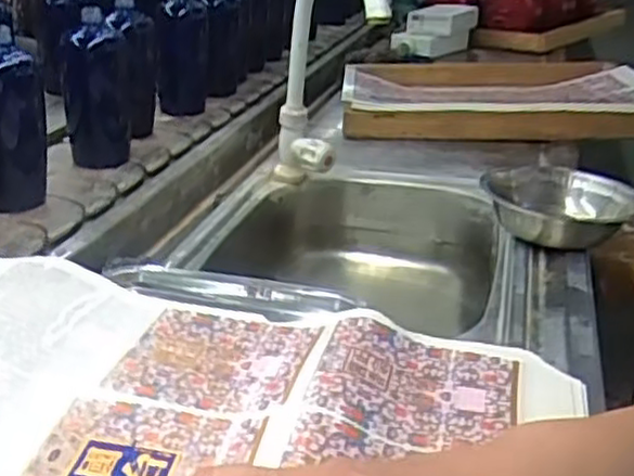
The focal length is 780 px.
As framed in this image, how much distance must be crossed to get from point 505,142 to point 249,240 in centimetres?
47.0

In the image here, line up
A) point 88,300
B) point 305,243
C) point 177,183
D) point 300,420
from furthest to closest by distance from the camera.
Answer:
point 305,243
point 177,183
point 88,300
point 300,420

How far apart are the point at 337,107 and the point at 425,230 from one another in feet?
1.534

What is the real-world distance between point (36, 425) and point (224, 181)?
598 millimetres

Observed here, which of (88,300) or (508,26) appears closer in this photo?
(88,300)

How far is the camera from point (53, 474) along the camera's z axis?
18.76 inches

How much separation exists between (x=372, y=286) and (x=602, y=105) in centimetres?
57.7

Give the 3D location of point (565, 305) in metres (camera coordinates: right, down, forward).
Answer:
(0.222, 0.061, 0.723)

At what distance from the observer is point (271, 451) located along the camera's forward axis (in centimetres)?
48.5

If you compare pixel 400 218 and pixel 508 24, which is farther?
pixel 508 24

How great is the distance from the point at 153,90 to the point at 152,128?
0.078 m

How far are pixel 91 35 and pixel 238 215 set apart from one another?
0.317 m

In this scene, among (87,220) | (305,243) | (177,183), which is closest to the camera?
(87,220)

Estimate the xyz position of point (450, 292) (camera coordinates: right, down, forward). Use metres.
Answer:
(0.165, 0.068, 0.992)

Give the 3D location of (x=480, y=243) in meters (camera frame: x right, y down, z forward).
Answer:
(0.208, 0.008, 1.025)

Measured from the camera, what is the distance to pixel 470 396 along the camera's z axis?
573 mm

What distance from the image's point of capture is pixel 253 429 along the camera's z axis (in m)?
0.518

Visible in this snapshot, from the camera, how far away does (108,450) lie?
0.500m

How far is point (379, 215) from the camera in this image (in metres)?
1.069

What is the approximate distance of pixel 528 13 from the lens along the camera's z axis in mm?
2076

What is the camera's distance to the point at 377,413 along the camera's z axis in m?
0.539

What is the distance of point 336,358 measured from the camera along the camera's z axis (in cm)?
57.9

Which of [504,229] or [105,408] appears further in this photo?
[504,229]
